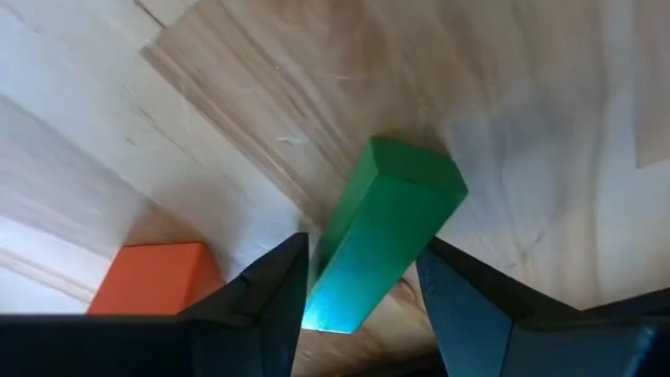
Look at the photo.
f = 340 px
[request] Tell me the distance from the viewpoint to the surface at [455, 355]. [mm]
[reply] 82 millimetres
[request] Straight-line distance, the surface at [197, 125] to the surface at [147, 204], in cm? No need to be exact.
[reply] 3 centimetres
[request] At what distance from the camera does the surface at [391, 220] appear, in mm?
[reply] 86 millimetres
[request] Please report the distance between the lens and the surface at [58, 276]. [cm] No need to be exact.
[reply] 12 centimetres
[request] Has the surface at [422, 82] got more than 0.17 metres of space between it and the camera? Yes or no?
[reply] no
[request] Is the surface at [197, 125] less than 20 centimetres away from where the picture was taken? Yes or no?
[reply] yes
